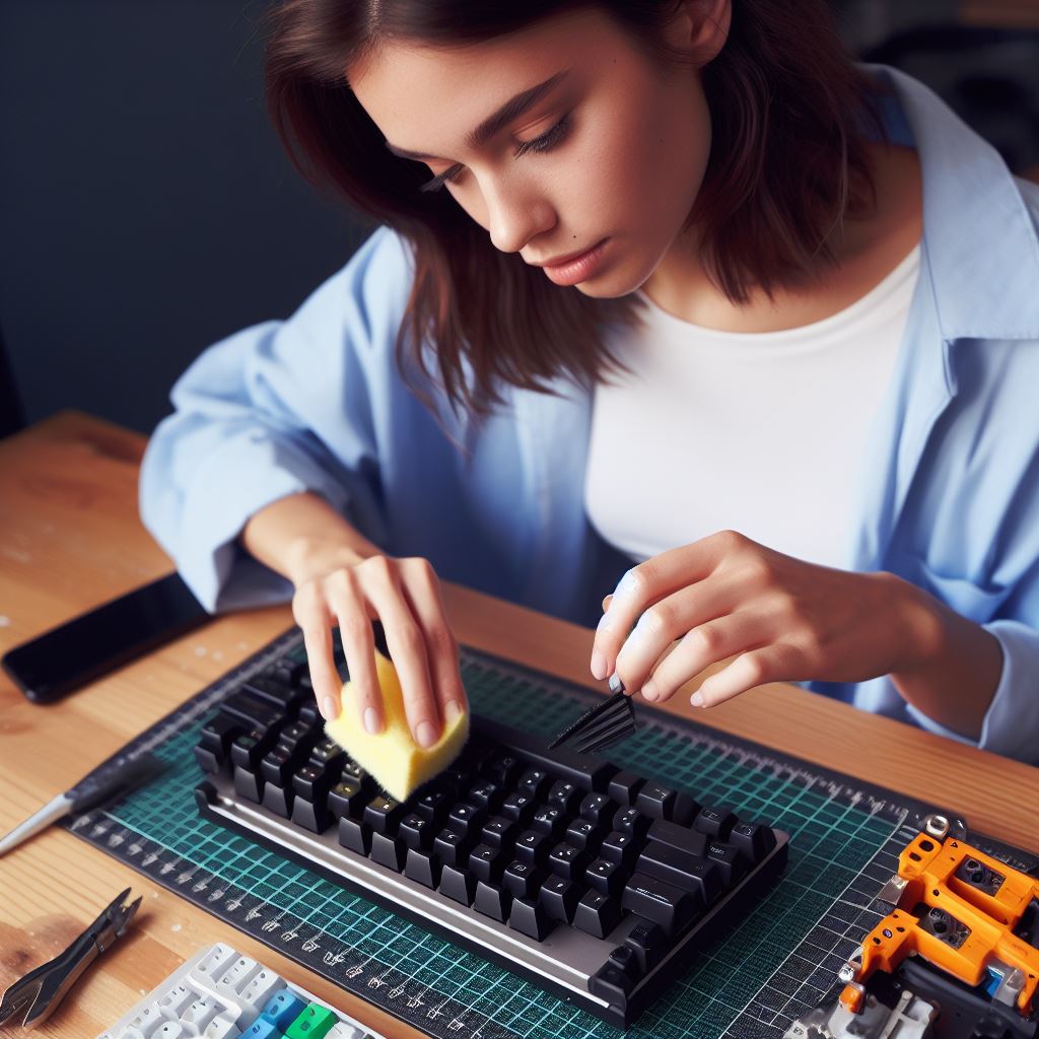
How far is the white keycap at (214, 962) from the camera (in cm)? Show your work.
Opposite edges: (228, 946), (200, 976)
True size ~ 2.4 cm
Apparent size = sqrt((228 - 200)**2 + (976 - 946)**2) = 41 px
Focal length ~ 1180 px
Depth = focal length * true size / apparent size = 1180 * 2.4 / 41 = 69.1 cm
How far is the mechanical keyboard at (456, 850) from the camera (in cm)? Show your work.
Opposite edges: (228, 694), (709, 936)
True size ~ 34.0 cm
Apparent size = sqrt((709 - 228)**2 + (936 - 694)**2) = 538 px
Depth = focal length * true size / apparent size = 1180 * 34.0 / 538 = 74.6 cm
